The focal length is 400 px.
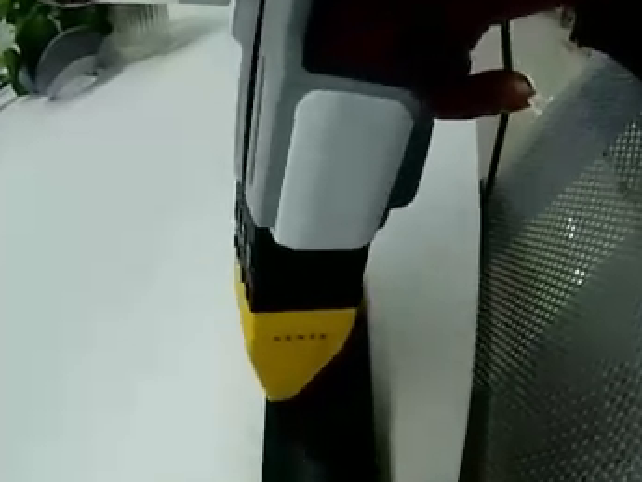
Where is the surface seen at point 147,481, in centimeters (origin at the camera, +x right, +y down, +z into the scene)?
(-6.4, 8.5, 11.3)

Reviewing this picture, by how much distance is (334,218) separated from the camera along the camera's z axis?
7.0 centimetres

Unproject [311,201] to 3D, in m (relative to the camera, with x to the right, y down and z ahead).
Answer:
(-0.002, -0.007, 0.067)

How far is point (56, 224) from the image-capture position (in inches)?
8.67

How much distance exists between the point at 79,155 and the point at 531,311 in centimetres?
34.0

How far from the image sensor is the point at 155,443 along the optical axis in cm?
12.4

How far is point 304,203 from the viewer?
6.8 centimetres

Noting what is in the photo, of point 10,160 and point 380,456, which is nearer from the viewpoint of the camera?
point 380,456

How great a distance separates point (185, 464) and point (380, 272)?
0.12 meters

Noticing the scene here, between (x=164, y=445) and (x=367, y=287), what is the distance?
0.11m

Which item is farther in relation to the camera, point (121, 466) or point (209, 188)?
point (209, 188)

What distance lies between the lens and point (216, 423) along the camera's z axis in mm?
131

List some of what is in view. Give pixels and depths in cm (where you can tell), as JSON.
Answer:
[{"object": "white table", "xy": [43, 360], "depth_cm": 14.9}, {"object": "plant", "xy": [32, 8]}]

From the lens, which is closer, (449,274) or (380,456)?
(380,456)

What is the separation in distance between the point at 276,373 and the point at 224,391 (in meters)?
0.05

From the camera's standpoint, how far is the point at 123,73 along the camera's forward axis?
0.43 meters

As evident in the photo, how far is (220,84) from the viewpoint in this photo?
14.22 inches

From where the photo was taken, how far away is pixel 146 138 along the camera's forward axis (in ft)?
0.95
